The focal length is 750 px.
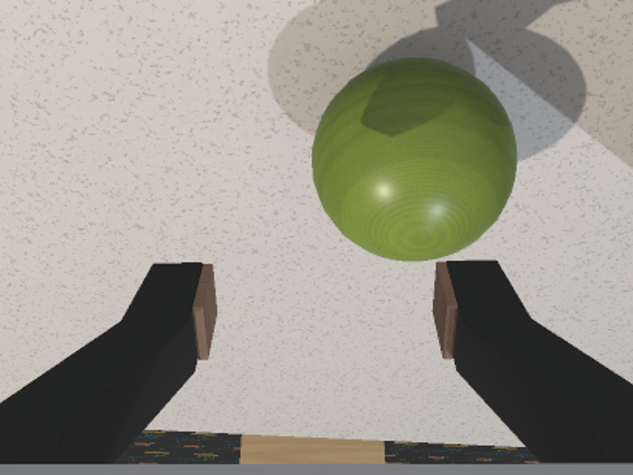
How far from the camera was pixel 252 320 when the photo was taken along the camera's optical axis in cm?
33.7

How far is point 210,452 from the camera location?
2319mm

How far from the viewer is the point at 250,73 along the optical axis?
0.754ft

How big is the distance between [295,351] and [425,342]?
61 mm

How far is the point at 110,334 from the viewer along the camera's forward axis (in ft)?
0.409

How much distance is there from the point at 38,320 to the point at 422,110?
223mm

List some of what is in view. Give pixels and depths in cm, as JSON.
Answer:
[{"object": "ball", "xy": [415, 159], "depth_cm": 18.9}]

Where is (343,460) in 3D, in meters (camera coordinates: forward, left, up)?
(1.410, -0.051, -0.417)

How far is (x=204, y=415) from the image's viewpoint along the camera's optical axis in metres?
0.410

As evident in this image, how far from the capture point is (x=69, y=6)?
0.695 feet

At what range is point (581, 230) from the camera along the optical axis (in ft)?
0.940

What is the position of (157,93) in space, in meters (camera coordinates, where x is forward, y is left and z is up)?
(0.236, 0.050, 0.045)

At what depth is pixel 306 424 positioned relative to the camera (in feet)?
1.371
